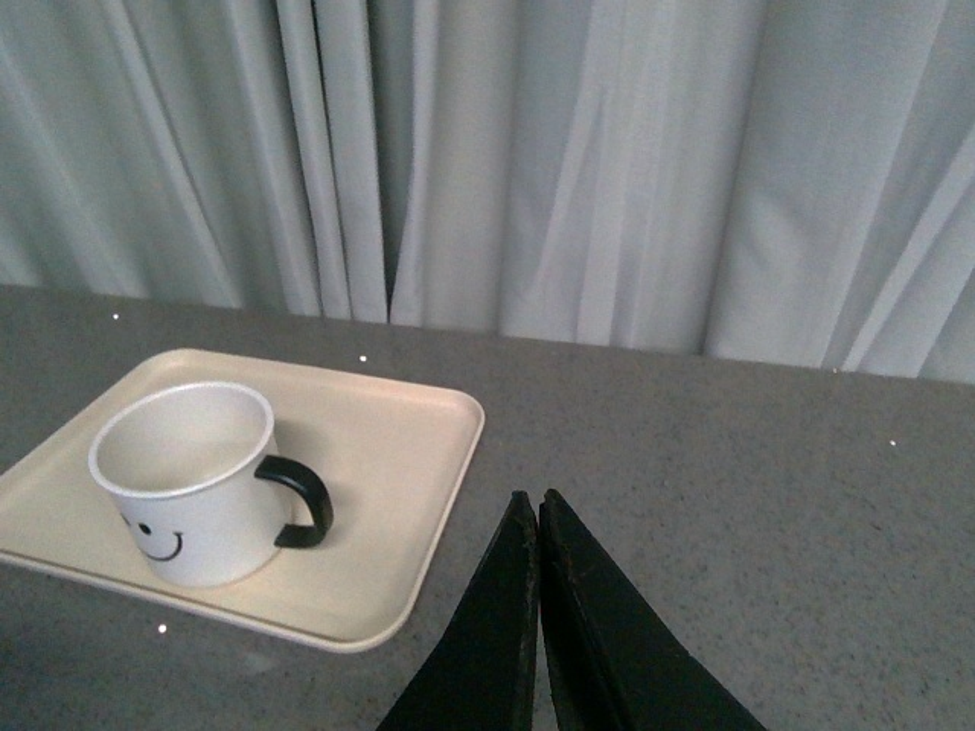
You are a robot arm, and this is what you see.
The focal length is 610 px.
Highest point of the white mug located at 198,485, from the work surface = 92 mm
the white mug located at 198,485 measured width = 83 mm
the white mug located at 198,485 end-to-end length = 117 mm
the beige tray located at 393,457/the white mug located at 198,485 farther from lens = The beige tray
